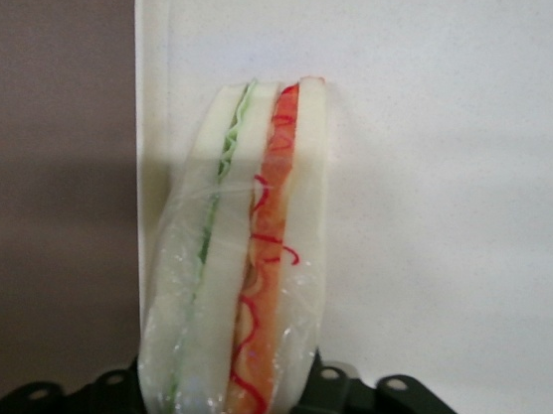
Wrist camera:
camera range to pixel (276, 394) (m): 0.10
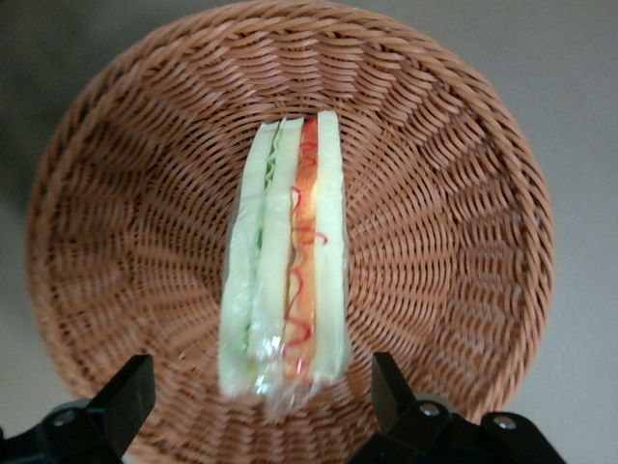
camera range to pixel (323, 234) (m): 0.17
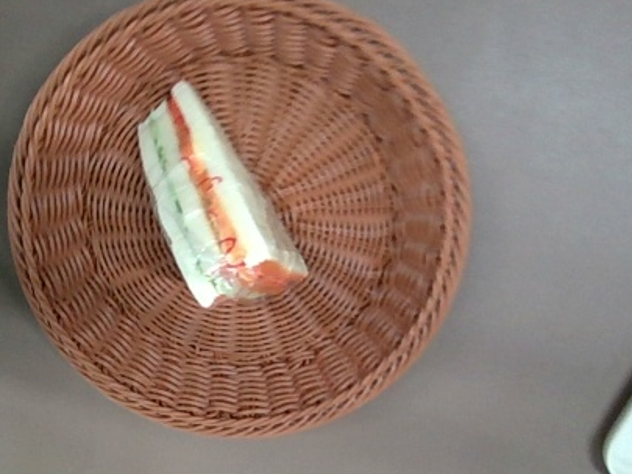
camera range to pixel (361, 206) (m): 0.42
